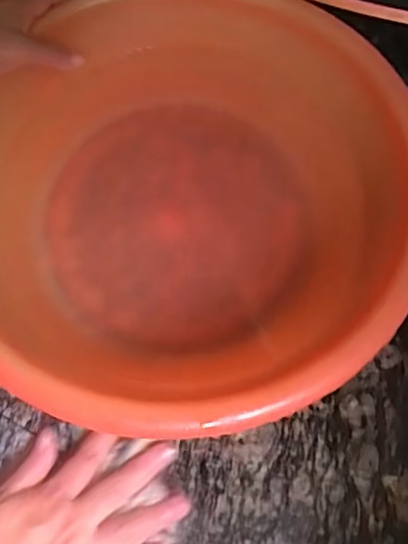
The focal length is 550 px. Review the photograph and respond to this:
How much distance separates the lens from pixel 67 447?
1.495ft

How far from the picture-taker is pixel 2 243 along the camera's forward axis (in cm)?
47.3

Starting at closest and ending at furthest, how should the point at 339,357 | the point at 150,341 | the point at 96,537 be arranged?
the point at 339,357 < the point at 96,537 < the point at 150,341

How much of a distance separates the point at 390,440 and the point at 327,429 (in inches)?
1.90

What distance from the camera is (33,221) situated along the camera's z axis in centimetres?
48.9

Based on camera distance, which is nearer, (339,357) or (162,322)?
(339,357)

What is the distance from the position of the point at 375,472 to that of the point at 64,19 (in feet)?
1.48

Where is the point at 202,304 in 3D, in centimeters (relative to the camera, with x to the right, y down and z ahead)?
(-0.2, 2.5, 47.4)

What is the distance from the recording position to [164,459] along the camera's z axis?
43.5cm

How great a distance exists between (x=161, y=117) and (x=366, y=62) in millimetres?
198

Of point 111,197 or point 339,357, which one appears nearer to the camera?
point 339,357

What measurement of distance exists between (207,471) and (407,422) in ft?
0.54

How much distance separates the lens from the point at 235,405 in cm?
34.6

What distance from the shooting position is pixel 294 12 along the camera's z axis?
18.20 inches

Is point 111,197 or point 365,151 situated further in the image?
point 111,197

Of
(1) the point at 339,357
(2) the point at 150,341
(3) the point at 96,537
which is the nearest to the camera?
(1) the point at 339,357

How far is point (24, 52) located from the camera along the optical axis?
414 mm

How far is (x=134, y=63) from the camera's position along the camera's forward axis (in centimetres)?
51.9

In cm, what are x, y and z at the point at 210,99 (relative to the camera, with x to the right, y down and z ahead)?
(0.7, -17.9, 54.8)

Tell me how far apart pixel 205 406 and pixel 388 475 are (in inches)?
7.43

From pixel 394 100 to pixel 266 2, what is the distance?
0.15 metres

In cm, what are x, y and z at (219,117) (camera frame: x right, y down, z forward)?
(1.5, -15.8, 54.0)

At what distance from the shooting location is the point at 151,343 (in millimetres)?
464
